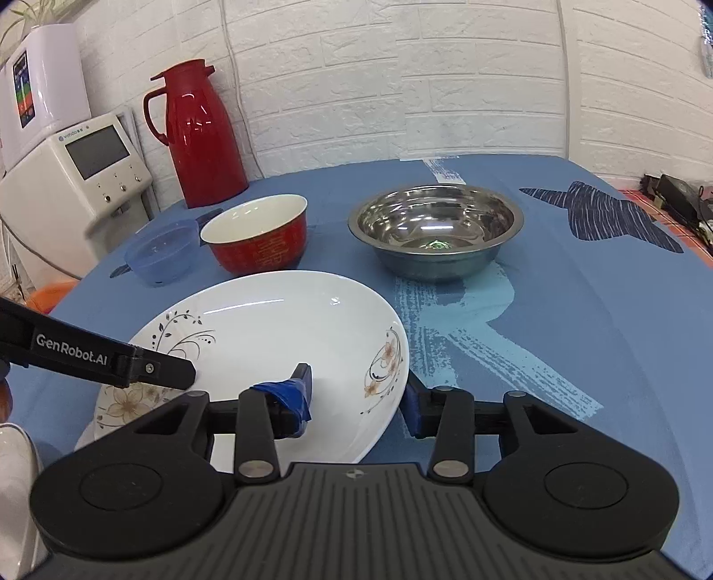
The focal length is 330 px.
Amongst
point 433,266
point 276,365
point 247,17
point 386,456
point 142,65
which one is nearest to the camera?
point 386,456

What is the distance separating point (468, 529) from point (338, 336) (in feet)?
0.466

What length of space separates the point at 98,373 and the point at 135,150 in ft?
2.479

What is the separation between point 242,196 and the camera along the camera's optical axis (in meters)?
0.581

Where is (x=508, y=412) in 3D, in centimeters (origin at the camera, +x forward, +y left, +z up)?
(7.8, -4.1, -3.2)

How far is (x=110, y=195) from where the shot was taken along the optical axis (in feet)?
1.744

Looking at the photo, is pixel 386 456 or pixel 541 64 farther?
pixel 541 64

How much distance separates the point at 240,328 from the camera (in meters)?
0.198

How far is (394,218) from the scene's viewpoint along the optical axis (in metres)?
0.308

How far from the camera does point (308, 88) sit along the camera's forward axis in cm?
55.8

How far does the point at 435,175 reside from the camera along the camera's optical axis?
1.650ft

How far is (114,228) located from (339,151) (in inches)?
21.20

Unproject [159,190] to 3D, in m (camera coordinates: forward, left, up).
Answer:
(0.699, 0.490, 0.249)

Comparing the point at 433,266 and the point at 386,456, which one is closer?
the point at 386,456

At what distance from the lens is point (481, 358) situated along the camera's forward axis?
0.632ft

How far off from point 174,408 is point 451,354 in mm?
164

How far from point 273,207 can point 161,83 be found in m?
0.547

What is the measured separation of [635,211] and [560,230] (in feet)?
0.541

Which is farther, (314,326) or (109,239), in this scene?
(109,239)

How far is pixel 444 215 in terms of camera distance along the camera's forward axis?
0.304 m

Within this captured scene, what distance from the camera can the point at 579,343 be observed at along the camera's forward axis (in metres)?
0.183

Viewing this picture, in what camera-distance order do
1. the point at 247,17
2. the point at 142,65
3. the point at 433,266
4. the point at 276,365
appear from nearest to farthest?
the point at 276,365
the point at 433,266
the point at 247,17
the point at 142,65

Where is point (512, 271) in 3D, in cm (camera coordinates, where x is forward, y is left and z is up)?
(25.9, -13.2, 1.6)
